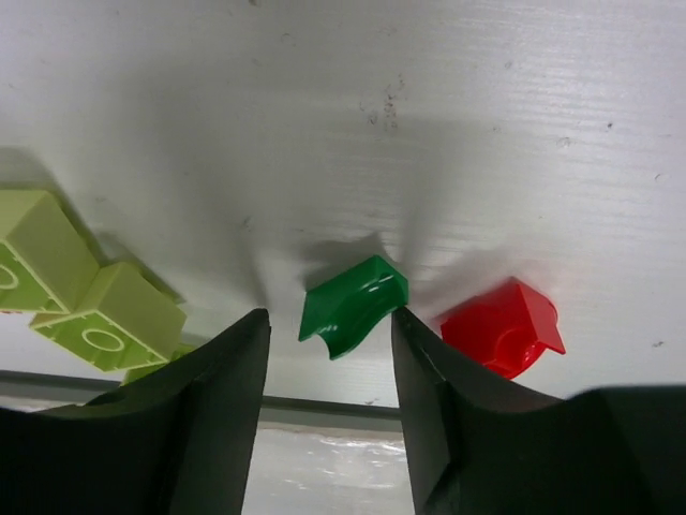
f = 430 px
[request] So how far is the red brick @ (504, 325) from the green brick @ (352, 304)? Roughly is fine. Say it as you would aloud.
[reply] two inches
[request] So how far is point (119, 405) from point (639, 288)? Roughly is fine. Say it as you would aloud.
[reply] six inches
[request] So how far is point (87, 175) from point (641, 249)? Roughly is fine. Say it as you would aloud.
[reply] six inches
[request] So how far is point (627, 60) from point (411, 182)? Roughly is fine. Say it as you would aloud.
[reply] two inches
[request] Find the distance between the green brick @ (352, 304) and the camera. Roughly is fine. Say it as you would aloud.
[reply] five inches
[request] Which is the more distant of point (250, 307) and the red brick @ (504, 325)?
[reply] point (250, 307)
